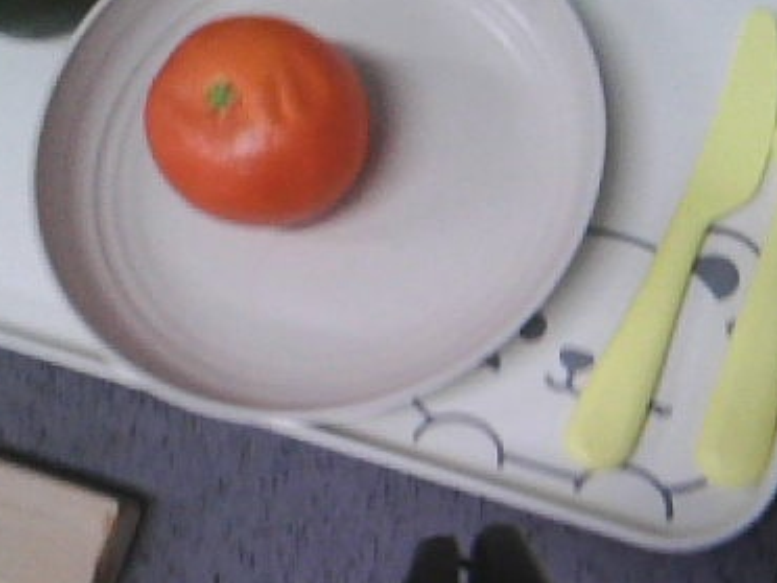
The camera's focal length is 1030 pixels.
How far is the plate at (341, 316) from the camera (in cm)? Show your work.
Actual size ~ 19.7 cm
Edge pixels: (38, 150), (602, 164)
Size in pixels = sqrt((602 - 38)**2 + (164 - 150)**2) = 564 px
Depth = focal length * actual size / size in pixels = 1030 * 19.7 / 564 = 36.0 cm
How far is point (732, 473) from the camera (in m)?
0.32
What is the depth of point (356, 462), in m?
0.34
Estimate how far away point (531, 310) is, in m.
0.33
